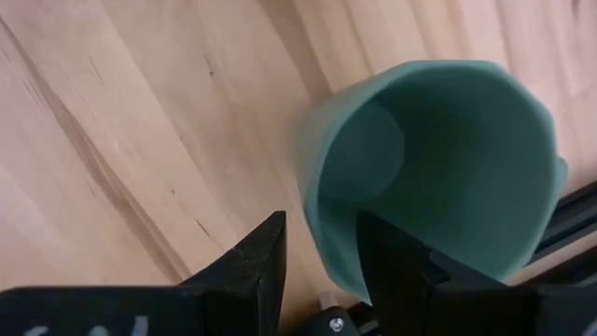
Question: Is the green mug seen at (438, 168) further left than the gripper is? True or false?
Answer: False.

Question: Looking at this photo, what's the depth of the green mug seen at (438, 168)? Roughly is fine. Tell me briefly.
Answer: The green mug seen at (438, 168) lies at roughly 6 inches from the camera.

